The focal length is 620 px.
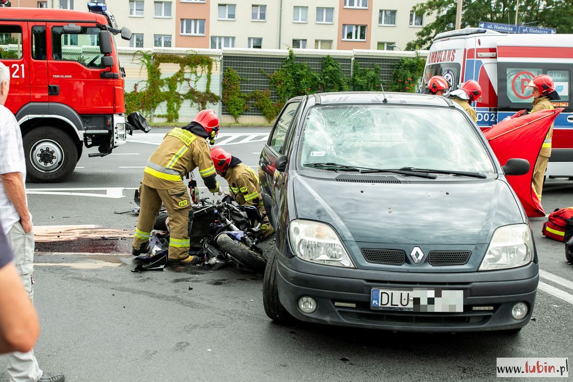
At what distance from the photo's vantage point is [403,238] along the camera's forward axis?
3605 mm

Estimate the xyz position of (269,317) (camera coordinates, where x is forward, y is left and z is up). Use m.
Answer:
(4.31, 0.12, -0.88)

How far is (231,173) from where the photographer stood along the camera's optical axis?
22.6ft

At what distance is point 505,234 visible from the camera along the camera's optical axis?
3.71 metres

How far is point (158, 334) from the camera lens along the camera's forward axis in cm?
407

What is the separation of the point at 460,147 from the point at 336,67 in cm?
2245

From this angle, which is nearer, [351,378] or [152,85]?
[351,378]

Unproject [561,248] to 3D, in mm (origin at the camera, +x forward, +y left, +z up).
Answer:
(6871, -3051, -632)

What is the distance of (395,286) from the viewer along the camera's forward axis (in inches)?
136

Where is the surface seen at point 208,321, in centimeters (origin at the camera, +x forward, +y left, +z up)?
(435, 55, -91)

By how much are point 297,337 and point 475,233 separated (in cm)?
132

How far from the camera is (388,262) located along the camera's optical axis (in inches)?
140

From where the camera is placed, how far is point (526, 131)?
26.1 feet

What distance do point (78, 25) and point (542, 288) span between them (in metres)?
8.71

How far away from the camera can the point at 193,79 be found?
2570 cm

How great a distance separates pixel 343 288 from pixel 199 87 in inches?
913

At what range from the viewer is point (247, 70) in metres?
26.2

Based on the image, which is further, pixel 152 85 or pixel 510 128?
pixel 152 85

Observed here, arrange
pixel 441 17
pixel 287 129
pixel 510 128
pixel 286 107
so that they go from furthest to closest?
1. pixel 441 17
2. pixel 510 128
3. pixel 286 107
4. pixel 287 129

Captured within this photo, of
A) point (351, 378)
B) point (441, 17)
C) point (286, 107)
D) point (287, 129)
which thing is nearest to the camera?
point (351, 378)

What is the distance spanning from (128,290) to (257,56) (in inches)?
871

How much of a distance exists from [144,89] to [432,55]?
16.0 m

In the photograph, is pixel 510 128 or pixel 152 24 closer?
pixel 510 128
